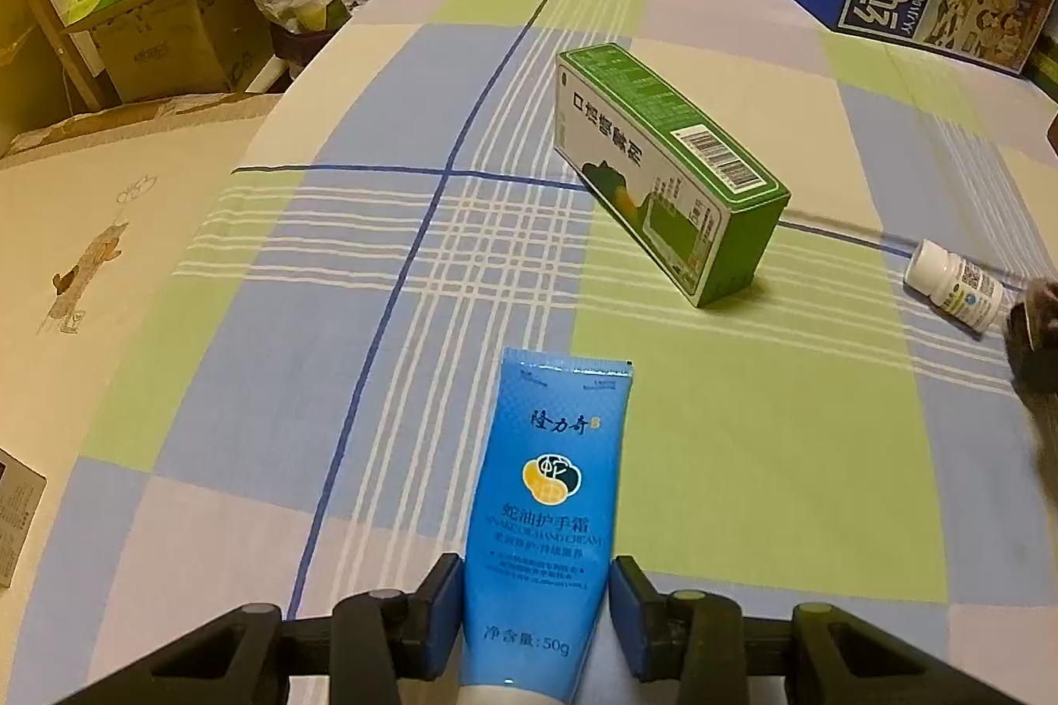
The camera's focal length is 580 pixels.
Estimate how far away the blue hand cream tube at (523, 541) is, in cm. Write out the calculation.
Physical size ≈ 4.1 cm
Opposite edges: (468, 535), (610, 552)
Size in the image = sqrt((610 - 468)^2 + (552 - 535)^2) = 143 px
Depth = focal length * physical size / size in the image = 580 * 4.1 / 143 = 16.6 cm
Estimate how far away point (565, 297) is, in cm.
22.6
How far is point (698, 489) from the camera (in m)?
0.188
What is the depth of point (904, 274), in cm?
23.7
